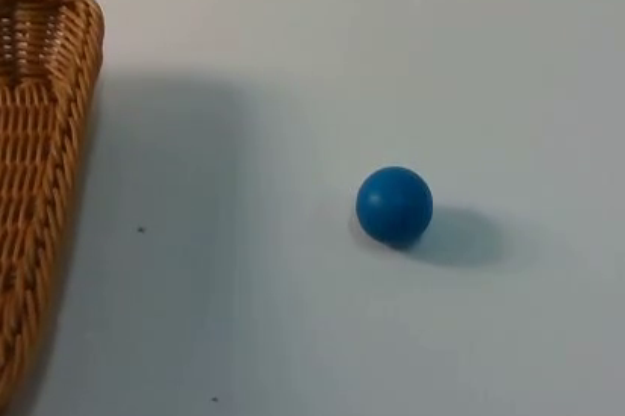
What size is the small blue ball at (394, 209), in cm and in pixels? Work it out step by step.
True size ~ 4.5 cm
Endpoints: (394, 167), (394, 247)
Size in pixels = 247 - 167 = 80 px
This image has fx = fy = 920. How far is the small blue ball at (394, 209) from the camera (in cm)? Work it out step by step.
Distance = focal length * true size / size in pixels = 920 * 4.5 / 80 = 51.8 cm
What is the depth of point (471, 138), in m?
0.59
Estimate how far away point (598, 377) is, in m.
0.48
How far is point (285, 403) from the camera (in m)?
0.46
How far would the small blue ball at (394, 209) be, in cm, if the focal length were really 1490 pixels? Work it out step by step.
Distance = focal length * true size / size in pixels = 1490 * 4.5 / 80 = 83.8 cm
